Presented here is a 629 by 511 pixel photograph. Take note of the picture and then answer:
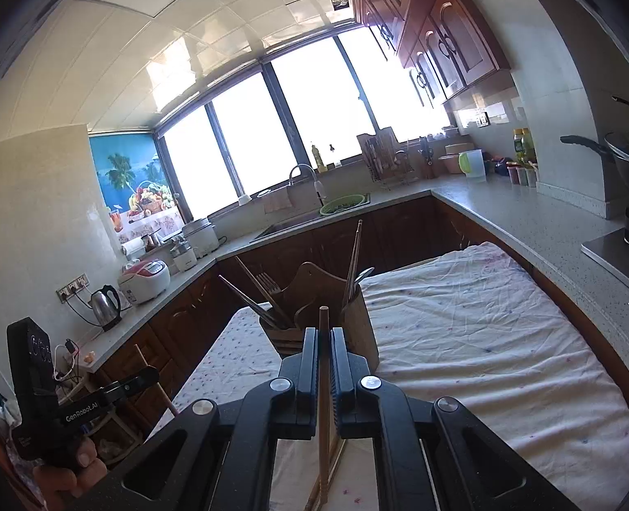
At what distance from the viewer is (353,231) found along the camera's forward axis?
1388 millimetres

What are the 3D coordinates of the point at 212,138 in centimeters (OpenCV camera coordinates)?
(-96.8, -111.5, 207.0)

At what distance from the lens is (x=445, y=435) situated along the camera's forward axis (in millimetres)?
47

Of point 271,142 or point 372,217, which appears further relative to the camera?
point 271,142

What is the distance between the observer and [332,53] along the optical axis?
161.4 centimetres

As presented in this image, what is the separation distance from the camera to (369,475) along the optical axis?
194 mm

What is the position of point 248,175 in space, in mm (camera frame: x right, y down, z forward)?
(-601, -725, 2159)

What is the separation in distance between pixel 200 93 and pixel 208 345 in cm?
221.7

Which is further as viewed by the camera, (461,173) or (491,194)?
(461,173)

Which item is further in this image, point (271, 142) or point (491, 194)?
point (271, 142)

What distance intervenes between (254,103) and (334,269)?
1.63 m

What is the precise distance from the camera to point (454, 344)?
33.0 centimetres

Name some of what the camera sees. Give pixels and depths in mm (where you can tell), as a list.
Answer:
- kettle (104, 305)
- holder (361, 325): 326 mm
- stone countertop (519, 218): 503 mm

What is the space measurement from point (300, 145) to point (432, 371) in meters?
2.00

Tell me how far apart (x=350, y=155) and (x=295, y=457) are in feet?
6.52

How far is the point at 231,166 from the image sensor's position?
7.005 ft

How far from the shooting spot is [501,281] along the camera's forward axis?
40.6 centimetres

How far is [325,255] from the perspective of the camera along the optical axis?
1469 millimetres
